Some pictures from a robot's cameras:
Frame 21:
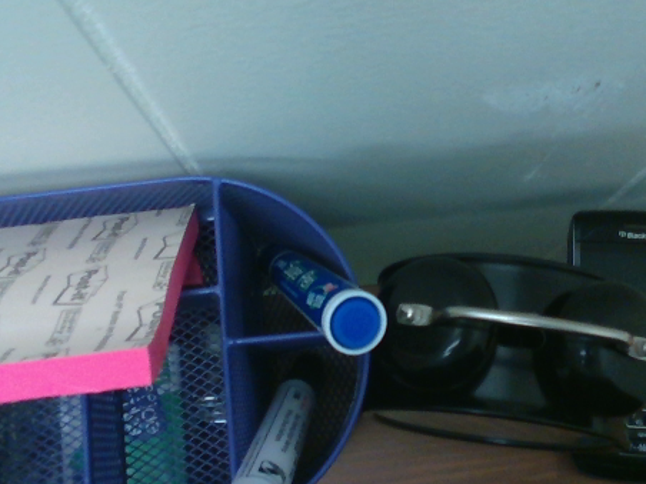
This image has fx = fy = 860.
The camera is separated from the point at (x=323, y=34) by 21 cm.
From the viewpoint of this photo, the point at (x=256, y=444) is 27 cm away.
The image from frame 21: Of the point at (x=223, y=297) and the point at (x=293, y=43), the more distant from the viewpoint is the point at (x=223, y=297).
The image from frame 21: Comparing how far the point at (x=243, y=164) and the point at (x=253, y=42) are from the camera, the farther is the point at (x=243, y=164).
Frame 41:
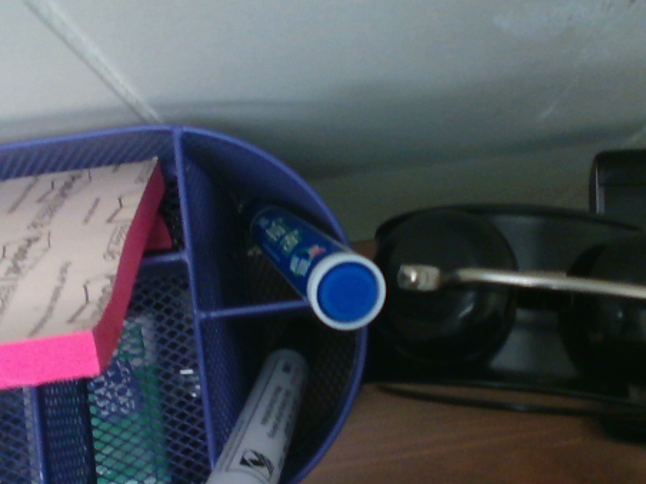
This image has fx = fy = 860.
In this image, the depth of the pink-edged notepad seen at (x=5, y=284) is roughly 21 cm.
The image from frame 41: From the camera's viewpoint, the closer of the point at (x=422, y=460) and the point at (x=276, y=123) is the point at (x=276, y=123).
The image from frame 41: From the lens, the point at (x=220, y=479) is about 20 cm away.
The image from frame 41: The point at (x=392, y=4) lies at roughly 20 cm from the camera.
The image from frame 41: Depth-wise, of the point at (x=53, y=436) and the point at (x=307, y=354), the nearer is the point at (x=53, y=436).
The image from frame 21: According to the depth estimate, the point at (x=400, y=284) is 27 cm from the camera.
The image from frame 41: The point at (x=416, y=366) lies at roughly 24 cm from the camera.
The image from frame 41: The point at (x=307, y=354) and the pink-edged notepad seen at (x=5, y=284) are 12 cm apart.
